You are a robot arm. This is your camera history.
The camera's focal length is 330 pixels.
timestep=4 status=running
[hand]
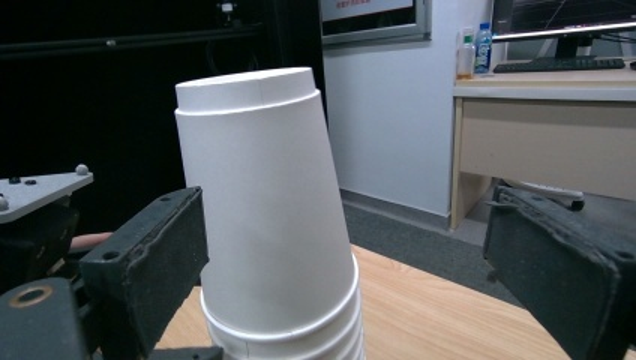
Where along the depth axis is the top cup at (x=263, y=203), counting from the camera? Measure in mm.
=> 132 millimetres
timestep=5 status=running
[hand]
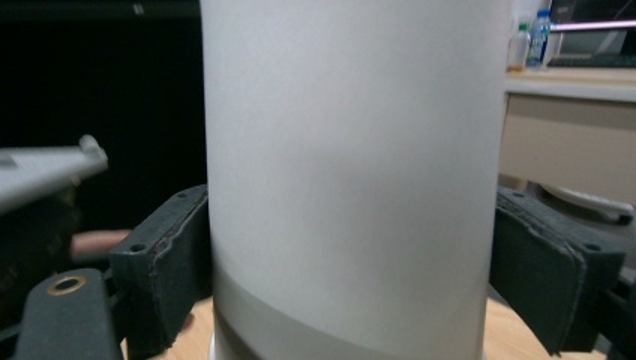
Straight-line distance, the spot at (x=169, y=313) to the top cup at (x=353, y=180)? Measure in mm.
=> 47 millimetres
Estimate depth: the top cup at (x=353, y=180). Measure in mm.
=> 59 millimetres
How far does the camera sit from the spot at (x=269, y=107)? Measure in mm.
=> 61 millimetres
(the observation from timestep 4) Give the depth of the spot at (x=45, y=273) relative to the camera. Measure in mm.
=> 178 millimetres
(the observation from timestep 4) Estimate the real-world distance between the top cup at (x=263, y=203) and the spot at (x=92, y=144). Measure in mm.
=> 1235 millimetres
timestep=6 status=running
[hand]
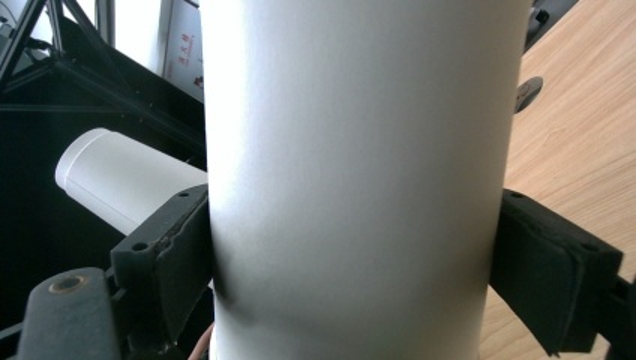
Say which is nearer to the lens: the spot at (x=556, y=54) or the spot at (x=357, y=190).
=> The spot at (x=357, y=190)
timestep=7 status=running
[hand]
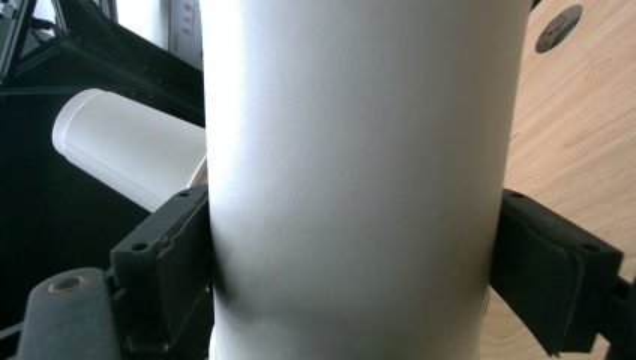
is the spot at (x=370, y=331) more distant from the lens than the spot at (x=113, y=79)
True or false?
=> False
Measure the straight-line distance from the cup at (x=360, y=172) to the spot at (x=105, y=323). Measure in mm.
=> 49 millimetres
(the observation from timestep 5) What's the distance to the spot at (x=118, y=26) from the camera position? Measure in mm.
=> 1001 millimetres
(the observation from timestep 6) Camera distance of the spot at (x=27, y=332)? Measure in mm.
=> 50 millimetres
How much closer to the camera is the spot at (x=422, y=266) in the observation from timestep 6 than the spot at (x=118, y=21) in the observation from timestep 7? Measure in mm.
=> 1663 millimetres
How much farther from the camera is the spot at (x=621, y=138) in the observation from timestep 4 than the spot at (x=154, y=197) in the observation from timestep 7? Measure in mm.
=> 844 millimetres
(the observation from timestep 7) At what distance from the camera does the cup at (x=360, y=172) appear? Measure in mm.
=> 60 millimetres
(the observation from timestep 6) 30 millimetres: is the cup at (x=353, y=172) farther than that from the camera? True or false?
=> True
